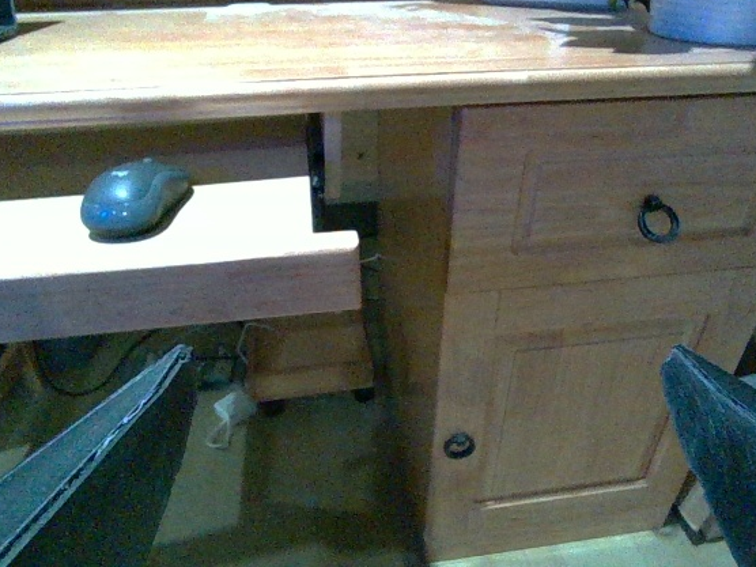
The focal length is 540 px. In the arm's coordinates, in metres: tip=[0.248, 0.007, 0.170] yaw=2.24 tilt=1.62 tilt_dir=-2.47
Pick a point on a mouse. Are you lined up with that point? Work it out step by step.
Mouse: pixel (131, 200)
Spot straight below the gripper: (421, 505)
Gap right in the image ≈ -0.173 m
Gap up in the image ≈ 0.243 m
Image right, in the arm's axes = (cos(yaw), sin(yaw)) = (cos(2.24), sin(2.24)) = (-0.620, 0.784)
Image up, in the arm's axes = (-sin(yaw), cos(yaw)) = (-0.784, -0.620)
Move = gap right * image right + gap up * image up = -0.173 * (-0.620, 0.784) + 0.243 * (-0.784, -0.620) = (-0.083, -0.286) m
Target = tip + move = (0.248, 0.007) + (-0.083, -0.286) = (0.165, -0.279) m
Length of the move = sqrt((-0.083)^2 + (-0.286)^2) = 0.298 m
Lined up (within 0.02 m)? 0.298 >= 0.02, so no
